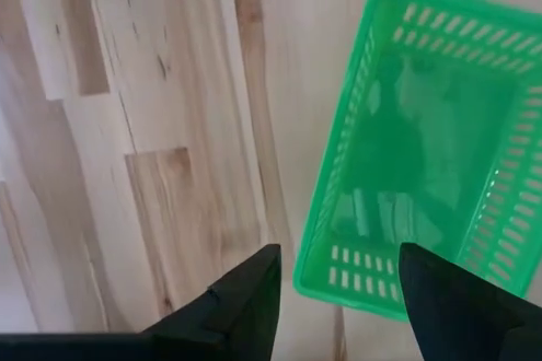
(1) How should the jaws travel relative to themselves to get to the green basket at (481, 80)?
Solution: right 9 cm; up 5 cm; forward 13 cm
